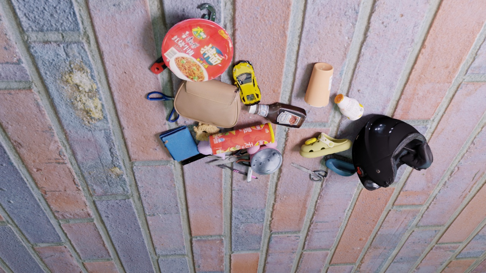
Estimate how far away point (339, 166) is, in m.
1.333
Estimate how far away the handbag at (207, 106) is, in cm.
107.1
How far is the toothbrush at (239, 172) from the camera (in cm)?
138.5
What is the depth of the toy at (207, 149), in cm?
126.1
